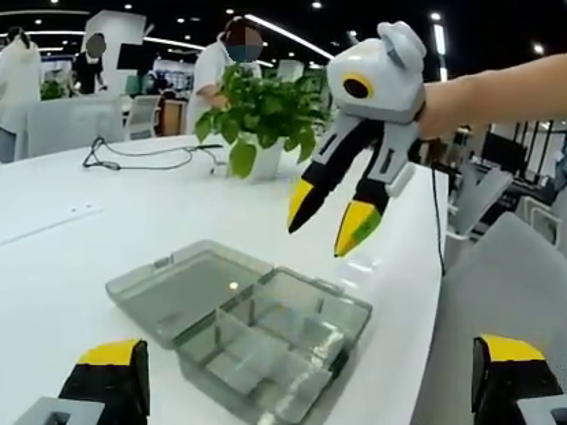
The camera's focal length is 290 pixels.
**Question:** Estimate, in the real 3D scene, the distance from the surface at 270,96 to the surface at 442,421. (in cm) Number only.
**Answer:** 69.6

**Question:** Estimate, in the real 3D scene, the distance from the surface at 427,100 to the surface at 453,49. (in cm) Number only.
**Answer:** 516.3

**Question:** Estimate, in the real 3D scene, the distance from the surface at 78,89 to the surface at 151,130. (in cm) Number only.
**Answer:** 152.2

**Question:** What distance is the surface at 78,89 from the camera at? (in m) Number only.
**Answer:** 2.860

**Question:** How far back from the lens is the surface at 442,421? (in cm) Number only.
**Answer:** 17.5

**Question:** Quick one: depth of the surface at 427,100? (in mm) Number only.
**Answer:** 229

